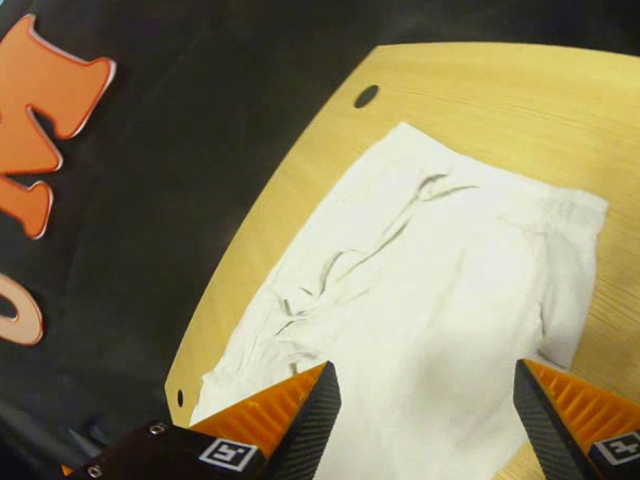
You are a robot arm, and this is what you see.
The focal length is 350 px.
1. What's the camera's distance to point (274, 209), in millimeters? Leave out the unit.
588
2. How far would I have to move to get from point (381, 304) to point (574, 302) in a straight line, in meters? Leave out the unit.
0.165
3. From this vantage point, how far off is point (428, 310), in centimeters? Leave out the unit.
25.3
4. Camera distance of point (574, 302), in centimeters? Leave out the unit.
17.0
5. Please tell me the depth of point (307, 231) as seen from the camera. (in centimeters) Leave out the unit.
45.2
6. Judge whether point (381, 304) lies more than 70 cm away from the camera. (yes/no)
No.
